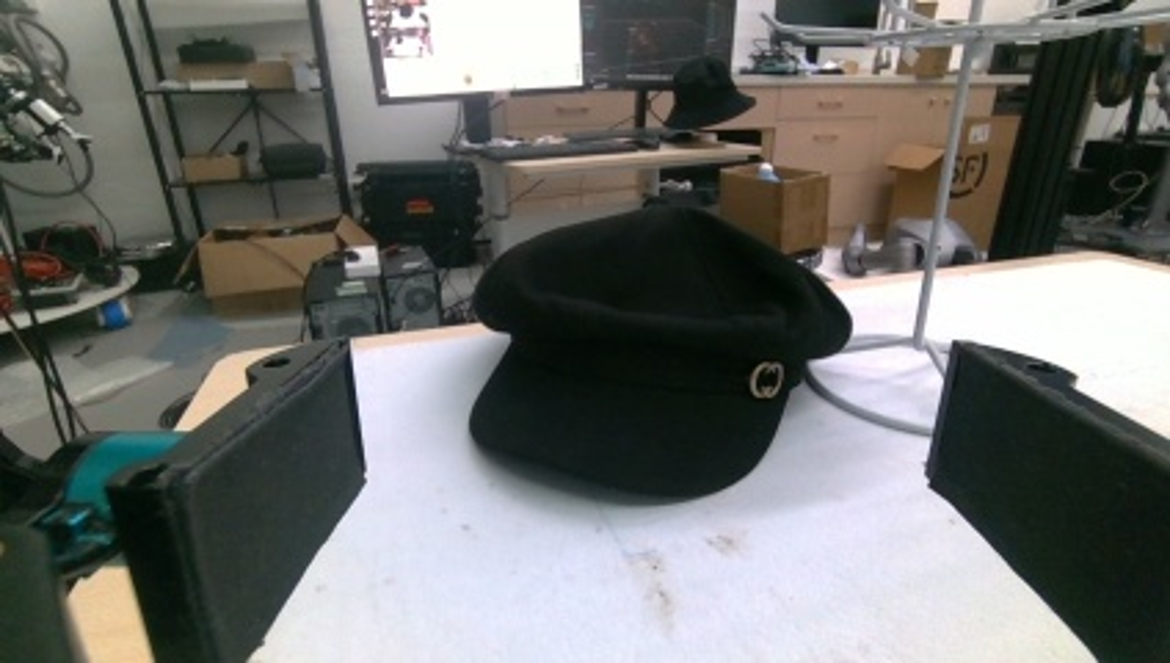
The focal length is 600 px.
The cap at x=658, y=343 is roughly 18.6 cm across.
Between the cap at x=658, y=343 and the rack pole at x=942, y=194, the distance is 19.5 cm.
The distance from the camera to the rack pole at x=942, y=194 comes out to 34.3 cm.
